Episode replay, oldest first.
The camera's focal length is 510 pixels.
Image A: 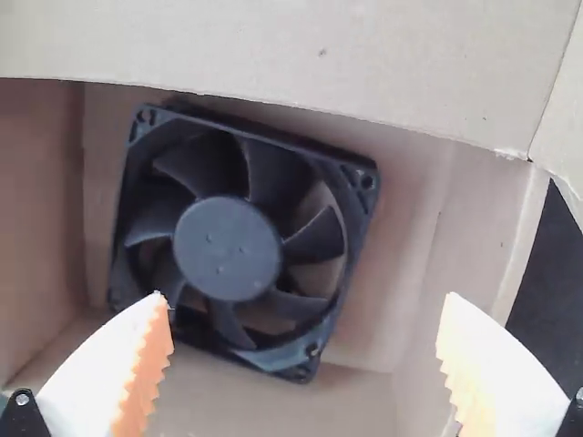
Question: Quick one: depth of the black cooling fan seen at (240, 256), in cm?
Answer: 19.1 cm

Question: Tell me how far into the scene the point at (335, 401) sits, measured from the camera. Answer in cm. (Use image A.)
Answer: 21.0 cm

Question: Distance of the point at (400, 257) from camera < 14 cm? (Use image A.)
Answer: no

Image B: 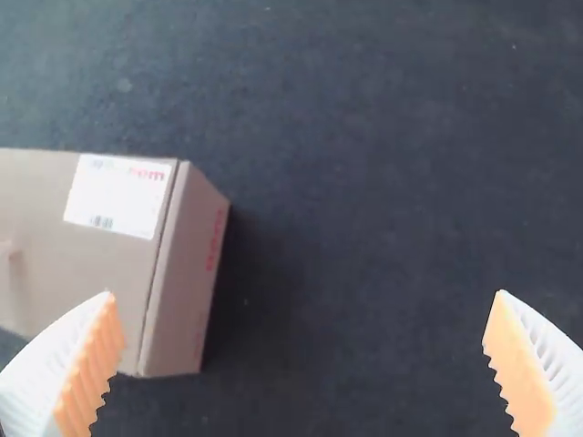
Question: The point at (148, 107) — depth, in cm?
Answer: 39.7 cm

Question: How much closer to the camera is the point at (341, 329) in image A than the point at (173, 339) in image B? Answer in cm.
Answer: 5.6 cm

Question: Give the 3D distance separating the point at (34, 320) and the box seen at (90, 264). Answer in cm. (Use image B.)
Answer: 5.8 cm

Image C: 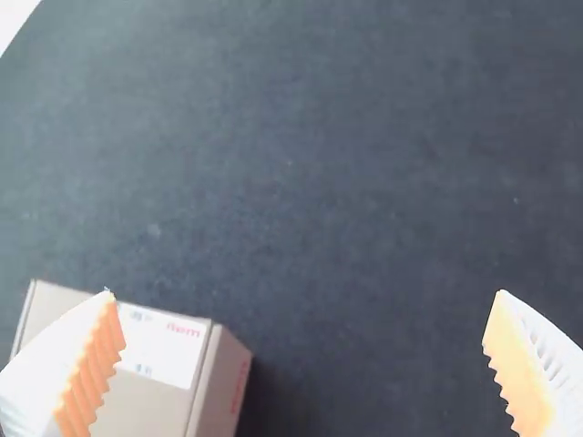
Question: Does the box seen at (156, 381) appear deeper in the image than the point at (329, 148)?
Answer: no

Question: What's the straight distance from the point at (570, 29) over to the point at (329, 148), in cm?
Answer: 38.4 cm

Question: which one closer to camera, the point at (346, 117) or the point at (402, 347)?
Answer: the point at (402, 347)

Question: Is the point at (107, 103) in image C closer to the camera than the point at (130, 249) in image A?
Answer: no

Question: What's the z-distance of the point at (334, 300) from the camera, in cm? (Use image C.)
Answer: 40.8 cm

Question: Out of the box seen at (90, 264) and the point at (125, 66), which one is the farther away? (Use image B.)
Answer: the point at (125, 66)

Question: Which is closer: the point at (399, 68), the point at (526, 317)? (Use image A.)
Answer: the point at (399, 68)

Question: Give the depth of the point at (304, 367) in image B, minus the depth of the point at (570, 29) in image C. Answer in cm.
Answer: -19.0 cm

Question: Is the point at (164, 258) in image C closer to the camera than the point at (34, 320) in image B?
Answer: no

